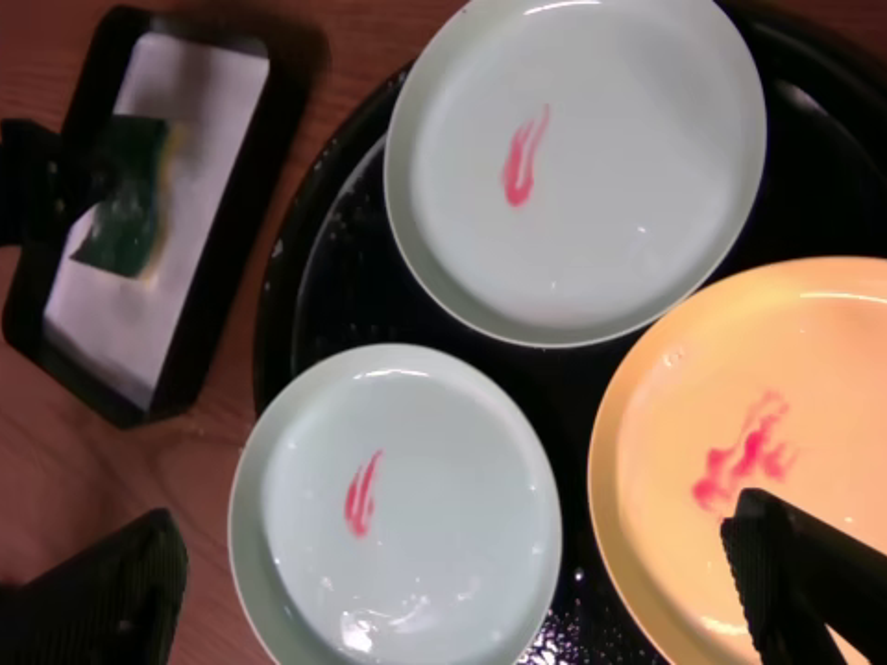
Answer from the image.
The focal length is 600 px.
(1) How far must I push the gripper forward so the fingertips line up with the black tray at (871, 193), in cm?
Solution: 18.3 centimeters.
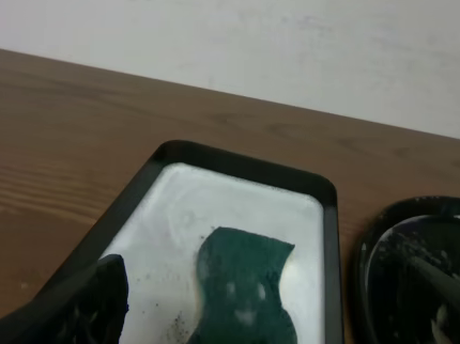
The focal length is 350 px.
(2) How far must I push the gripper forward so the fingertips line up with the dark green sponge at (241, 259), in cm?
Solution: 12.9 centimeters.
